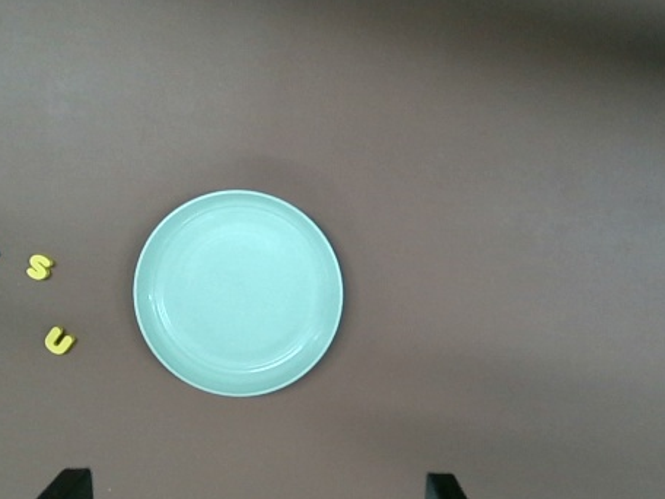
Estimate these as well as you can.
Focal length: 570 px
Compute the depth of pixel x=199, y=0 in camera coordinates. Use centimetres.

Roughly 53.5 centimetres from the viewpoint.

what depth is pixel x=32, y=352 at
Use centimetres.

Estimated at 54.9 centimetres.

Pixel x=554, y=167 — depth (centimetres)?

The camera is 56.3 centimetres from pixel x=554, y=167.

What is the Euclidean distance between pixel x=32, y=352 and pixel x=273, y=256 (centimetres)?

approx 26.4 centimetres

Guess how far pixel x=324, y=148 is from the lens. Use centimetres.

Roughly 55.0 centimetres.

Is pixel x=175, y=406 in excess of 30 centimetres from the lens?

yep

